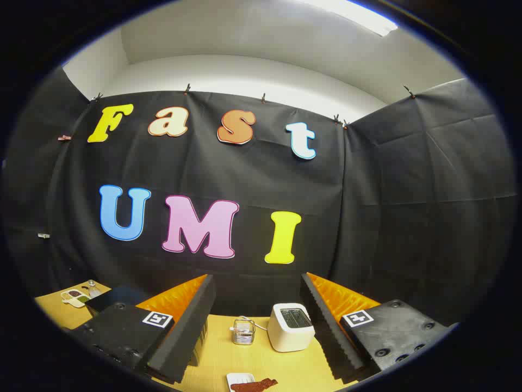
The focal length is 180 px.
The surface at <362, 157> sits 905 mm from the camera.
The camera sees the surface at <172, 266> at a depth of 699 mm.
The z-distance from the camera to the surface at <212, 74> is 958 mm.
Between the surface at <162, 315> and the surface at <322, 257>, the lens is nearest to the surface at <162, 315>.
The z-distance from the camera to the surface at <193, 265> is 720 mm.
